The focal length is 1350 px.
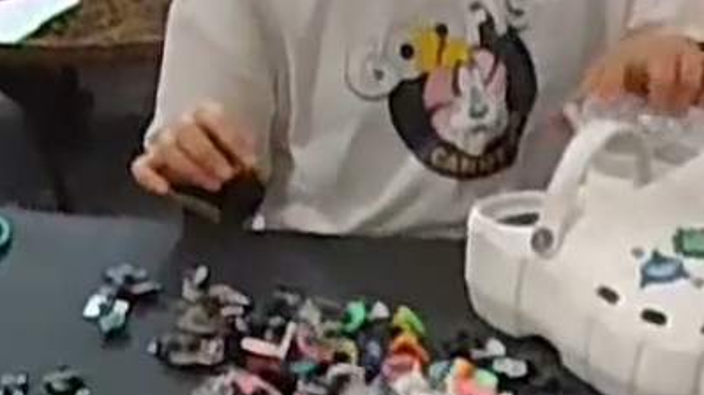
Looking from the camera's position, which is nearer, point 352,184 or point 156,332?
point 156,332

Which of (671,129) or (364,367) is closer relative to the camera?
(364,367)

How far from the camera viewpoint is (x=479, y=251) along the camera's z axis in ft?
3.06

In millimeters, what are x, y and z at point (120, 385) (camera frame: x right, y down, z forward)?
(-141, 115, 819)

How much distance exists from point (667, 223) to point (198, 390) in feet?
1.01

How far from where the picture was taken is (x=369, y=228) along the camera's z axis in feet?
4.05

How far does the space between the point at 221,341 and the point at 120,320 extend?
82mm

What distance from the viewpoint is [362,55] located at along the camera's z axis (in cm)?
120.7

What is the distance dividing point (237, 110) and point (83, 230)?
23.8cm

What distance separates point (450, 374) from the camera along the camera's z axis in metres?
0.83

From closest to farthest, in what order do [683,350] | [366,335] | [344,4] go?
[683,350] < [366,335] < [344,4]

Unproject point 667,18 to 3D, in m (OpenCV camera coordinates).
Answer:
(0.286, -0.164, 1.259)

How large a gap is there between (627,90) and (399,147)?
0.30 meters

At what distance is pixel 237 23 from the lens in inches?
47.94

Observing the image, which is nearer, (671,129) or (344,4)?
(671,129)

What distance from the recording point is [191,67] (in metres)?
1.23

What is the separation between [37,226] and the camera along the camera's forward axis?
3.469ft

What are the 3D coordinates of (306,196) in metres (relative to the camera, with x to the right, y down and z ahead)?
(-0.043, -0.001, 1.277)

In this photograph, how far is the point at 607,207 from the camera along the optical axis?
0.89 meters

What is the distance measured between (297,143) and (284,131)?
0.02 meters

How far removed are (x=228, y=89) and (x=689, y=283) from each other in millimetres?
544

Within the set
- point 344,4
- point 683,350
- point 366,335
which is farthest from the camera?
point 344,4

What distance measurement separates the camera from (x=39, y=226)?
41.41 inches
